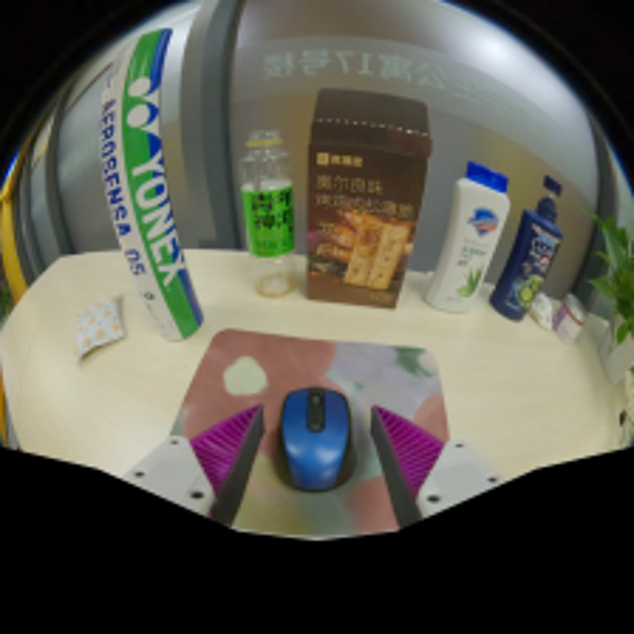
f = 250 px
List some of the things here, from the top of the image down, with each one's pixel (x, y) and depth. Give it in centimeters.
1. brown snack box: [366, 151], 19.0 cm
2. clear plastic bottle: [267, 168], 22.2 cm
3. white bottle: [479, 210], 21.3 cm
4. floral mouse pad: [239, 372], 23.9 cm
5. blue computer mouse: [318, 451], 14.8 cm

